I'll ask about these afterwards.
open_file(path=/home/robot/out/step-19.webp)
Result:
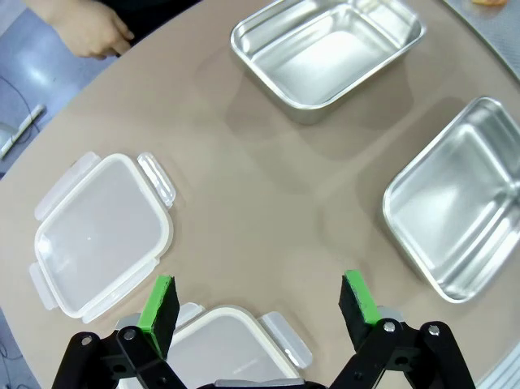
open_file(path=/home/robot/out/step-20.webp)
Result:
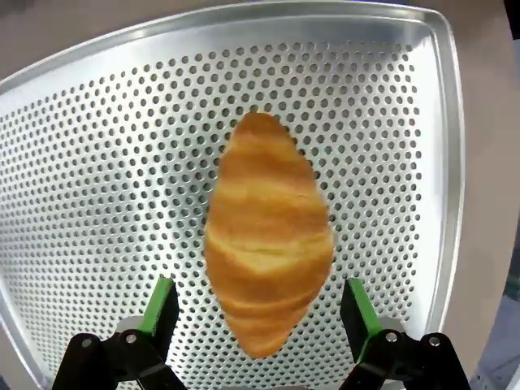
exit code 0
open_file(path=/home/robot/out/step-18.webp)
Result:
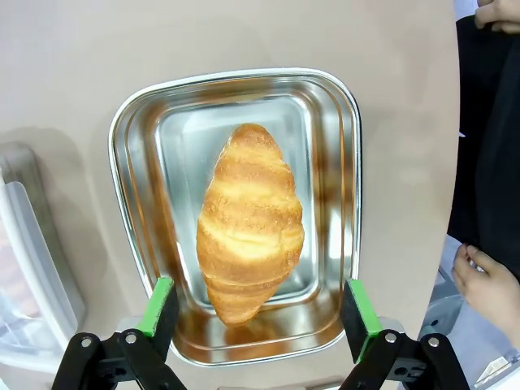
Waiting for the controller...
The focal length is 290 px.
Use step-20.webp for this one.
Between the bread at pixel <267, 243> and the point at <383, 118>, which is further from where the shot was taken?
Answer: The point at <383, 118>
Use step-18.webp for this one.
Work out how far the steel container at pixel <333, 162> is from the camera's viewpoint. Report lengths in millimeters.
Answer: 172 mm
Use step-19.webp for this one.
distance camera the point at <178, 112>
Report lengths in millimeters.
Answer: 307 mm
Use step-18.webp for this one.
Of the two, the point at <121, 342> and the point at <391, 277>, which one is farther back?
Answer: The point at <391, 277>
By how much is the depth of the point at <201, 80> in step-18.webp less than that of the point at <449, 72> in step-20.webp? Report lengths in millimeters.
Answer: 24 mm
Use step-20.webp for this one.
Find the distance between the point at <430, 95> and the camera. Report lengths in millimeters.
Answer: 160 mm
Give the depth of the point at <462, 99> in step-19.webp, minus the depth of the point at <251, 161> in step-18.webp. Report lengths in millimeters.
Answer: 117 mm
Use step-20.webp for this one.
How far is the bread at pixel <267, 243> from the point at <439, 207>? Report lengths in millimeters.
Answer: 130 mm
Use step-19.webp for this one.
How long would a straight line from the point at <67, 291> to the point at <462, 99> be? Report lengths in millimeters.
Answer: 521 mm
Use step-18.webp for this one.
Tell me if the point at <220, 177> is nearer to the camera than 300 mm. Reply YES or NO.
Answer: YES
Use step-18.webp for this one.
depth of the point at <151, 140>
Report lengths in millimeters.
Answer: 170 mm
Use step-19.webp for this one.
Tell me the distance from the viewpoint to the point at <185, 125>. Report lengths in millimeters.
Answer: 304 mm
